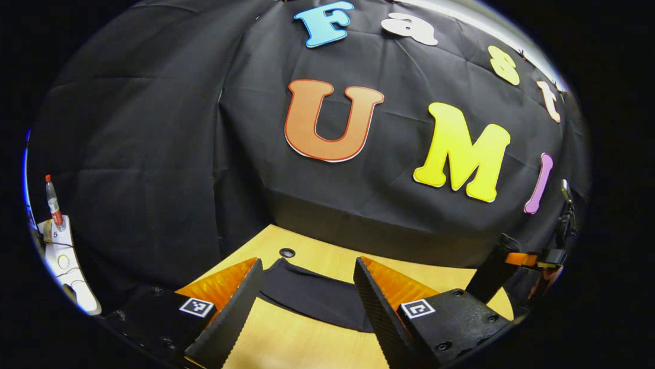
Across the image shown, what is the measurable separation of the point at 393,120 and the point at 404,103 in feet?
0.251

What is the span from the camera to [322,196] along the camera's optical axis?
0.616 m

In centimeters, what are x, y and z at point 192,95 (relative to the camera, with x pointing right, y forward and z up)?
(-46.9, 47.4, 35.9)

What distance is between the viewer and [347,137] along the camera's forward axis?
0.568 metres

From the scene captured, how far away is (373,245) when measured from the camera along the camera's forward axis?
64.6 cm

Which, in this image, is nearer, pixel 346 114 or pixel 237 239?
pixel 346 114

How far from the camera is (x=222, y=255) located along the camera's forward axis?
2.459ft

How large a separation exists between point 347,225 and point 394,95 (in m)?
0.512

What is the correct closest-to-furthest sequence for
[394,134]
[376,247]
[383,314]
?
[383,314], [394,134], [376,247]

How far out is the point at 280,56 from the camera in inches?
21.86

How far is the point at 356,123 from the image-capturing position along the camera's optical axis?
1.821 ft

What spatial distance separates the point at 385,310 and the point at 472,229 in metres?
0.670

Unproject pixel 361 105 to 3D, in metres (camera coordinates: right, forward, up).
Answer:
(0.108, 0.542, 0.280)

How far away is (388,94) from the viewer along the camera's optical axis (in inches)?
20.36

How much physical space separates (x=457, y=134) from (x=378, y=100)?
281 mm

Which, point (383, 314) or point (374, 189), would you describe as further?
point (374, 189)

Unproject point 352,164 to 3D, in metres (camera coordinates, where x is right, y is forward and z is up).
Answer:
(0.078, 0.579, 0.068)

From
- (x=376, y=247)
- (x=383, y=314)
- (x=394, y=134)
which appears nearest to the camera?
(x=383, y=314)

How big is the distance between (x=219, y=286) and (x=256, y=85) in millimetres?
710

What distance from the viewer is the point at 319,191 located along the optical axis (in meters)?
0.615

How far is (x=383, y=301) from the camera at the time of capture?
80 millimetres

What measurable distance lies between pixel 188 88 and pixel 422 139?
0.807 metres

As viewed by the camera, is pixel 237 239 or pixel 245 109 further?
pixel 237 239
